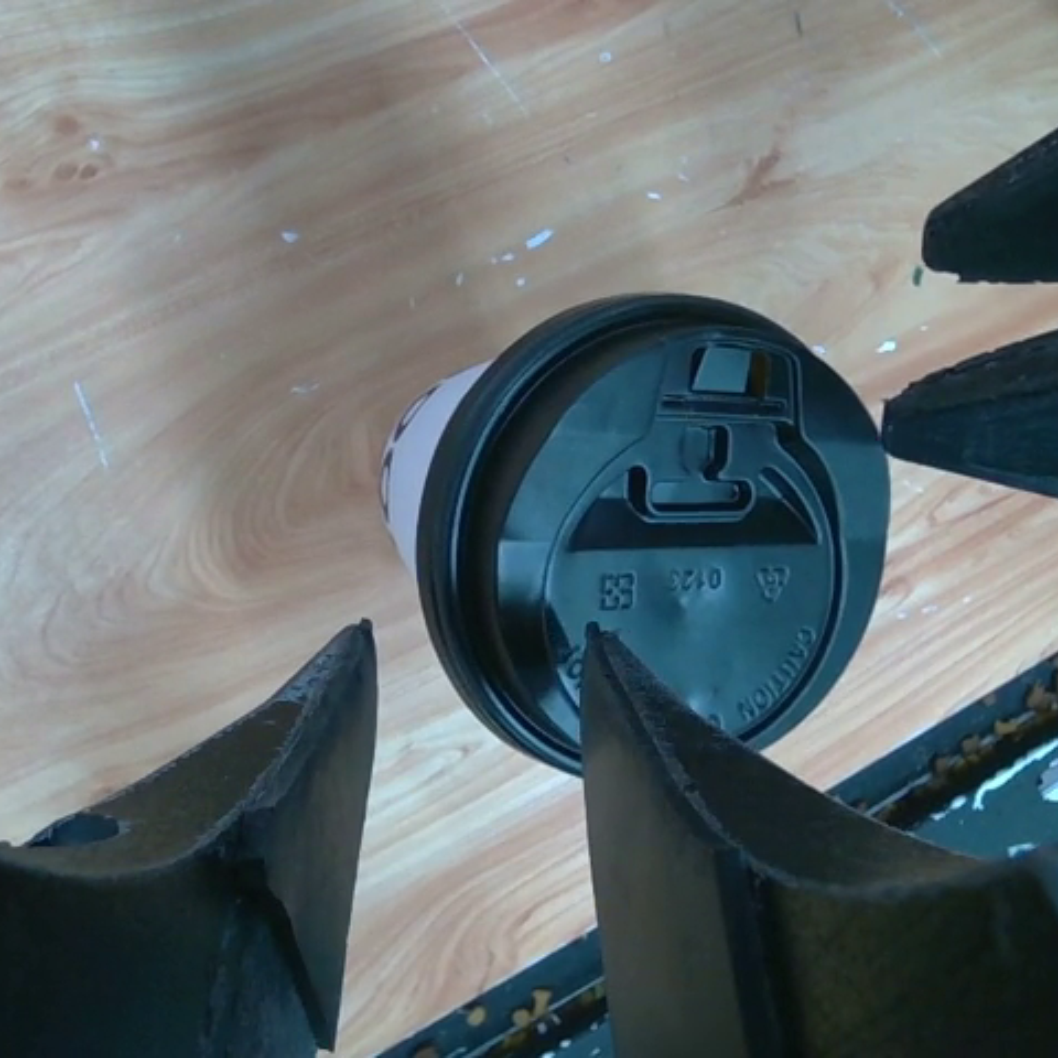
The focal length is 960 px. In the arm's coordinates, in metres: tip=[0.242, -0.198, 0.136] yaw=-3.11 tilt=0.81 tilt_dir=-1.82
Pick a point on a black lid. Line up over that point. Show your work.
Black lid: at (660, 486)
Where the gripper would land: (464, 638)
Offset right in the picture ≈ 0.032 m
Offset up in the picture ≈ 0.025 m
Picture right, in the arm's axes = (cos(yaw), sin(yaw)) = (cos(-3.11), sin(-3.11)) = (-1.000, -0.032)
Picture up, in the arm's axes = (-sin(yaw), cos(yaw)) = (0.032, -1.000)
Move = offset right · picture right + offset up · picture up = 0.032 · (-1.000, -0.032) + 0.025 · (0.032, -1.000) = (-0.031, -0.026) m
Goal = tip + move = (0.242, -0.198) + (-0.031, -0.026) = (0.211, -0.224) m
Distance to move = √((-0.031)² + (-0.026)²) = 0.040 m
Lined up to begin with (within 0.02 m)? 0.040 ≥ 0.02, so no
